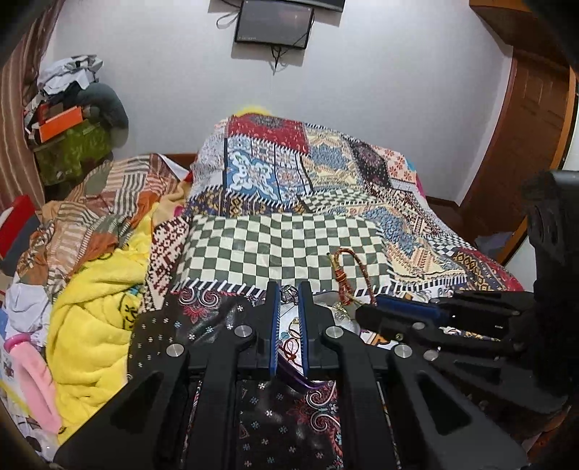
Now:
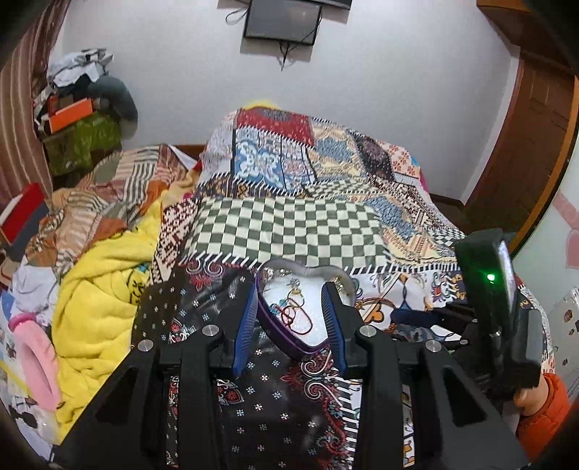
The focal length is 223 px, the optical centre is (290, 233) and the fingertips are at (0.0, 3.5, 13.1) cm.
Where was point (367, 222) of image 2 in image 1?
[369, 239]
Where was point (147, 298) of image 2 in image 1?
[141, 327]
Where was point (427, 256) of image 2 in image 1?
[430, 270]
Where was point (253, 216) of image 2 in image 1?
[248, 237]
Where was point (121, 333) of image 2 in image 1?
[117, 360]
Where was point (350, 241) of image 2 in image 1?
[352, 261]
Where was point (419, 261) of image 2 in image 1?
[423, 277]
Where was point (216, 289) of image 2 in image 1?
[212, 321]
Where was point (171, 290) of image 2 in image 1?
[164, 321]
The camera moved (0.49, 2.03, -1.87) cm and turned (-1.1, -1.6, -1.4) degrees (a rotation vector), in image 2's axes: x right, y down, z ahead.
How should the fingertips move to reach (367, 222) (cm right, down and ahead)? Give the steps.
Same point in image 1: (369, 239)
Lens distortion: small
Without the rotation = (369, 239) rotated by (1.1, 1.6, 1.4) degrees = (376, 237)
Shift in y = 237 - 222 = 15 px
Pixels from centre = 237 - 233 = 4 px
Depth = (focal length * move down - pixels from centre * move ahead) / shift = (223 * 2.03 - 4 * (-1.87)) / 15 = (452.69 - (-7.48)) / 15 = 460.17 / 15 = 30.7 cm
Right of the camera ~ 11.0 cm
Down from the camera ~ -1.5 cm
Offset = (right, down, depth) - fingertips = (11.0, -1.5, 30.7) - (0.0, 3.5, 13.1) = (11.0, -5.0, 17.6) cm
Would closing now pinch that exact spot? no
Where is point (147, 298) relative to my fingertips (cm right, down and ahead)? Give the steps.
Same point in image 1: (141, 327)
Lens distortion: too large to triangulate
Depth by eye ~ 22.1 cm
Right of the camera ~ -17.3 cm
Down from the camera ~ 8.0 cm
Offset = (right, down, depth) - fingertips = (-17.3, 8.0, 22.1) - (0.0, 3.5, 13.1) = (-17.3, 4.5, 9.0) cm
Would closing now pinch that exact spot? no
